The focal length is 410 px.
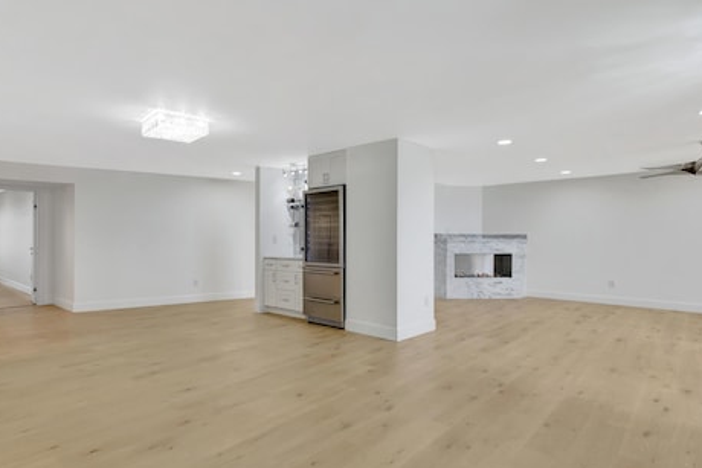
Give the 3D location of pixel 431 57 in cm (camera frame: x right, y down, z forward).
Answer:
(50, -112, 266)

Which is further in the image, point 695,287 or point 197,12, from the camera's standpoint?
point 695,287

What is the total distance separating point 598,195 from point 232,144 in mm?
7069

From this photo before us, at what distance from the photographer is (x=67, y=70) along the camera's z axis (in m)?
2.79

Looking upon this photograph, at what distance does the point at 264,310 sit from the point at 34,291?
4.44m

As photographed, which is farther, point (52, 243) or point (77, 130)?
point (52, 243)

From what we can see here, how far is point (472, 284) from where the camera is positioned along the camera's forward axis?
8627mm

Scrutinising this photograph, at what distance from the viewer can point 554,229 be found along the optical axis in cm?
883

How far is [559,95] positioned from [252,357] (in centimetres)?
368

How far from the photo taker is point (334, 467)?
2.18m

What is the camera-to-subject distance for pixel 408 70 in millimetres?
2887

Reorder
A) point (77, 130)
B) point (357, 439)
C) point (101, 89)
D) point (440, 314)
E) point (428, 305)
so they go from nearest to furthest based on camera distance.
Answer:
1. point (357, 439)
2. point (101, 89)
3. point (77, 130)
4. point (428, 305)
5. point (440, 314)

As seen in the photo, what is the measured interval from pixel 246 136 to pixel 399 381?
311cm

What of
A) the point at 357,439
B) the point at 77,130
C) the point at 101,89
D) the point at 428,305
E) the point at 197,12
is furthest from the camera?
the point at 428,305

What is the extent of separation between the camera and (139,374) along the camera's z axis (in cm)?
363

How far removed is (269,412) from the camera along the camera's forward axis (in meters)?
2.86

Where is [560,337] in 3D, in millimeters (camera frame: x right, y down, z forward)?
(2607, 1303, 5273)

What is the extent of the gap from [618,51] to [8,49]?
3.74 m

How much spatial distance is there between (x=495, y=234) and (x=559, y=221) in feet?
4.32

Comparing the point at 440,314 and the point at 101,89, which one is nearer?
the point at 101,89

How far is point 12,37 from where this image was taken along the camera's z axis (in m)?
2.30

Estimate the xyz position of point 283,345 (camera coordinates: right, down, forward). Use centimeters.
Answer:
(-79, 129, 470)

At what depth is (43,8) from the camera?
201 cm
